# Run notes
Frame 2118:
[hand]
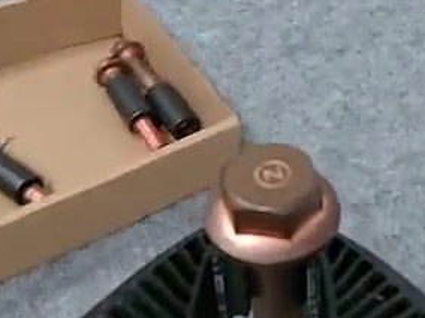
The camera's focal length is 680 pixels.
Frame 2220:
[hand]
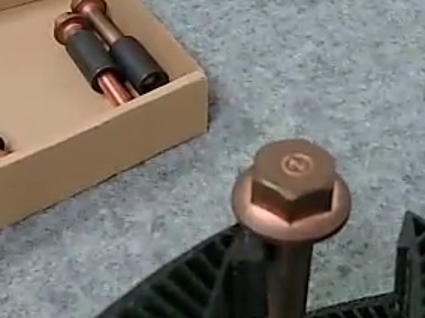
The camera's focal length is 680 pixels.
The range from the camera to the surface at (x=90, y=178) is 0.33 m.
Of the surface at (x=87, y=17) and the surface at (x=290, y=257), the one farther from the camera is the surface at (x=87, y=17).
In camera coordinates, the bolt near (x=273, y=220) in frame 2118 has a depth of 0.11 m.
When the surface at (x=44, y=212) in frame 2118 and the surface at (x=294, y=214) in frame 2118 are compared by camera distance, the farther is the surface at (x=44, y=212) in frame 2118.
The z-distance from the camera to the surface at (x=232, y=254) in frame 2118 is 0.11 m.
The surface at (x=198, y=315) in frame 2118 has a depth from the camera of 0.11 m.
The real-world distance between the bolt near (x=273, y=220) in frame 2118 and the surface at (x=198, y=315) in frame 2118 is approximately 0.02 m.
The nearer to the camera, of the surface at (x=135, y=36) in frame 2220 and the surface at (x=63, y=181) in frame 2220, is the surface at (x=63, y=181) in frame 2220.
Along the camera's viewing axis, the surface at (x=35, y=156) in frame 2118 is 0.38 m out.
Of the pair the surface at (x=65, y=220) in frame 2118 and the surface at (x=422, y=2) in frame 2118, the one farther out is the surface at (x=422, y=2) in frame 2118.
